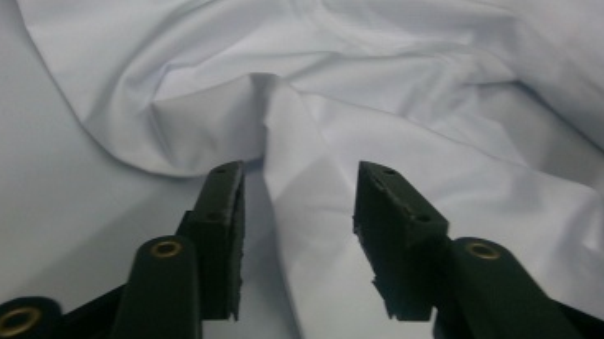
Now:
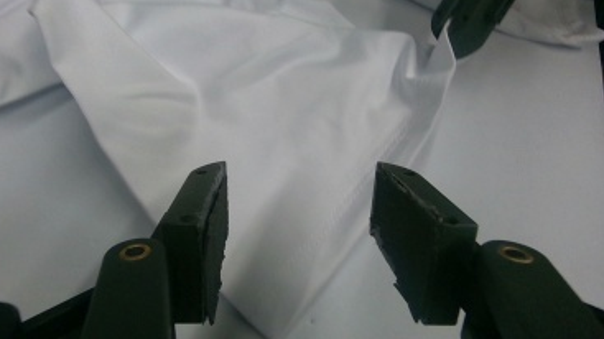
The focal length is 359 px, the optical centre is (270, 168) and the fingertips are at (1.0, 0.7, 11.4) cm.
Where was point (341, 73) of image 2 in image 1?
[505, 218]
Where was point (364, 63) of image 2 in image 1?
[536, 214]
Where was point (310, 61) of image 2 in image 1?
[473, 193]
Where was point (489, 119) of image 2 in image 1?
out of view
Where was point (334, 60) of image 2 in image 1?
[498, 198]
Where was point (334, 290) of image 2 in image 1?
out of view
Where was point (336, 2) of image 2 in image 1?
[507, 125]
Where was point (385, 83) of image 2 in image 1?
[552, 243]
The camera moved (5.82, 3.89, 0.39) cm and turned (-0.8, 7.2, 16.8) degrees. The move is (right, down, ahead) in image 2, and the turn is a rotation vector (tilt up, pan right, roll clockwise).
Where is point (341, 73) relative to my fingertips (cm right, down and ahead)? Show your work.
In image 1: (505, 218)
Lens distortion: small
Without the rotation = (505, 218) rotated by (0.8, -7.2, -16.8) degrees = (449, 151)
Parallax in x = 449 - 341 = 108 px
Pixels from centre = 449 - 270 = 179 px
Depth = (focal length · move right - pixels from centre · move ahead) / parallax = (359 · 5.82 - 179 · 0.39) / 108 = (2089.38 - 69.81) / 108 = 2019.57 / 108 = 18.7 cm
Right of the camera = (x - centre x) · depth / focal length = (341 - 270) · 18.7 / 359 = 3.7 cm
Down from the camera = (y - centre y) · depth / focal length = (73 - 168) · 18.7 / 359 = -4.9 cm
Offset = (right, down, depth) - fingertips = (3.7, -4.9, 18.7) - (1.0, 0.7, 11.4) = (2.7, -5.6, 7.3) cm
Would closing now pinch that exact spot? no
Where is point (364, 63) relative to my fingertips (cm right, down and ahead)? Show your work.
In image 1: (536, 214)
Lens distortion: small
Without the rotation = (536, 214) rotated by (0.8, -7.2, -16.8) degrees = (473, 139)
Parallax in x = 473 - 364 = 109 px
Pixels from centre = 473 - 270 = 203 px
Depth = (focal length · move right - pixels from centre · move ahead) / parallax = (359 · 5.82 - 203 · 0.39) / 109 = (2089.38 - 79.17) / 109 = 2010.21 / 109 = 18.4 cm
Right of the camera = (x - centre x) · depth / focal length = (364 - 270) · 18.4 / 359 = 4.8 cm
Down from the camera = (y - centre y) · depth / focal length = (63 - 168) · 18.4 / 359 = -5.4 cm
Offset = (right, down, depth) - fingertips = (4.8, -5.4, 18.4) - (1.0, 0.7, 11.4) = (3.8, -6.1, 7.0) cm
Would closing now pinch that exact spot? no
